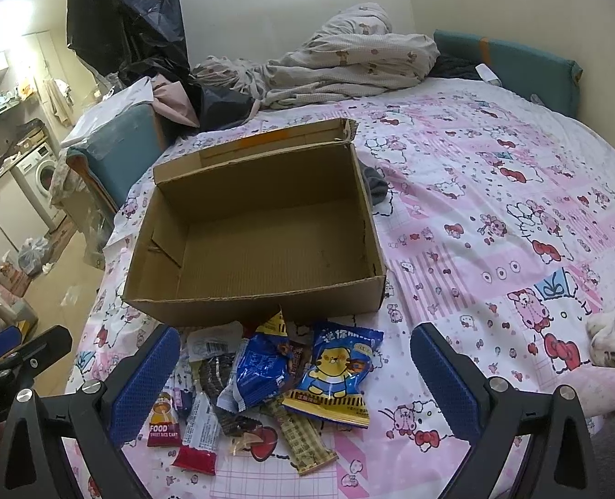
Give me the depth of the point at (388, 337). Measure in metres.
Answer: The depth is 0.282 m.
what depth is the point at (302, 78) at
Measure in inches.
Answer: 36.7 in.
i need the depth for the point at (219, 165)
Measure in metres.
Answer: Around 0.347 m.
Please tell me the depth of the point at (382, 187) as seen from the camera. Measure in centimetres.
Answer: It's roughly 42.9 cm from the lens.
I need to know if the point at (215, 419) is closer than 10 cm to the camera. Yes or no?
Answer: no
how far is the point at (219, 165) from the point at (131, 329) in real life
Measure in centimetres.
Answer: I get 26.4 cm.
